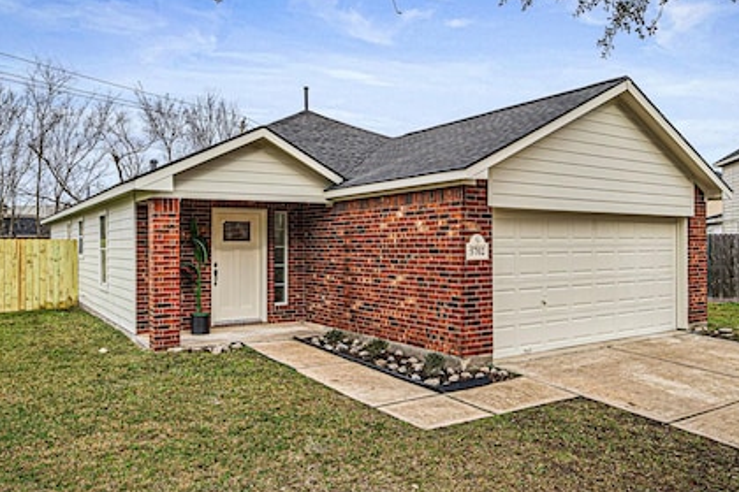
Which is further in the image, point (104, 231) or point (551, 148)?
point (104, 231)

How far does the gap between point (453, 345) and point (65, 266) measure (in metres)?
12.5

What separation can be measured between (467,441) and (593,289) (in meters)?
5.00

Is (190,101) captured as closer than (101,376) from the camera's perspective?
No

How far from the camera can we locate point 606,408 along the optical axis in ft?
19.9

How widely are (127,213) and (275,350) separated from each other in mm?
3709

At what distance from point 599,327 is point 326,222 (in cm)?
507

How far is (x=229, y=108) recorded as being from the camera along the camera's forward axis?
3114cm

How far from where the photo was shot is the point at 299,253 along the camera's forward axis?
12092 millimetres

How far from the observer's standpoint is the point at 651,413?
5823mm

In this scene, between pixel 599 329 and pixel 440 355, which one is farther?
pixel 599 329

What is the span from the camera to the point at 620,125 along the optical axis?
927cm

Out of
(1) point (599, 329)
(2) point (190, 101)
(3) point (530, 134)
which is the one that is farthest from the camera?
(2) point (190, 101)

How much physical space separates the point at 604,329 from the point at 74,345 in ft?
28.0

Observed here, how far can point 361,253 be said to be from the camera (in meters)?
10.00

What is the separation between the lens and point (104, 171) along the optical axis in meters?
28.2

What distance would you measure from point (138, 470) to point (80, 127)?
2487 centimetres

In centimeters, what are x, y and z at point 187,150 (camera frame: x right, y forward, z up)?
(-883, 3099, 474)

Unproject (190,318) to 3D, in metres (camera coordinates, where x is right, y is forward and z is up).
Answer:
(-3.03, 10.96, -1.25)

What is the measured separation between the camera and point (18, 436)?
18.9 ft

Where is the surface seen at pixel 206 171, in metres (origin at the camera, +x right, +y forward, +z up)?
(-2.55, 10.00, 1.20)

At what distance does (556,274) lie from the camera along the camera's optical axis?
8.88m

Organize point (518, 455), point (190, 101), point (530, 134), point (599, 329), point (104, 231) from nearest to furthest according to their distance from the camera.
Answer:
1. point (518, 455)
2. point (530, 134)
3. point (599, 329)
4. point (104, 231)
5. point (190, 101)
